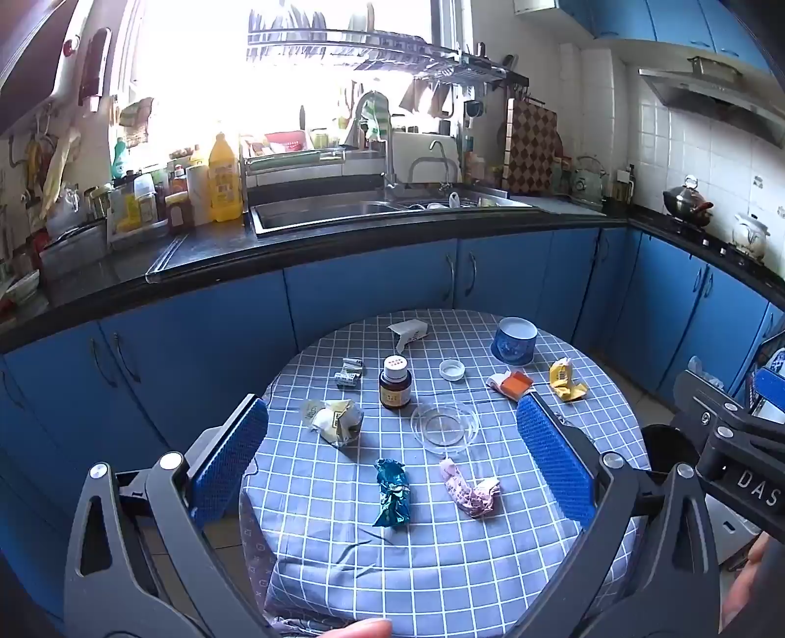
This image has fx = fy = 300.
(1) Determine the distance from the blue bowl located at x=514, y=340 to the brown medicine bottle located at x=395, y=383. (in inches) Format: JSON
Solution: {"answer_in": 8.4}
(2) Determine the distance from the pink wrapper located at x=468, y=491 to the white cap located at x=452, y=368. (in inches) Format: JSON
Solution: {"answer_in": 8.9}
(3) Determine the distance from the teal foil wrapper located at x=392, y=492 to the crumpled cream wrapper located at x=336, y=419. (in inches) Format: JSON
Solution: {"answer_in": 4.4}
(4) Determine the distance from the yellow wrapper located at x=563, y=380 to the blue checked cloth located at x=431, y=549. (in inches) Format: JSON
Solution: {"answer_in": 12.7}
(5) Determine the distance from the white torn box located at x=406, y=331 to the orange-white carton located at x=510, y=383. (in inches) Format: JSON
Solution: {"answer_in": 7.6}
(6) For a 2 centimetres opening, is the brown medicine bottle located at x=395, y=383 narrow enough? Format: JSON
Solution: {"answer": false}
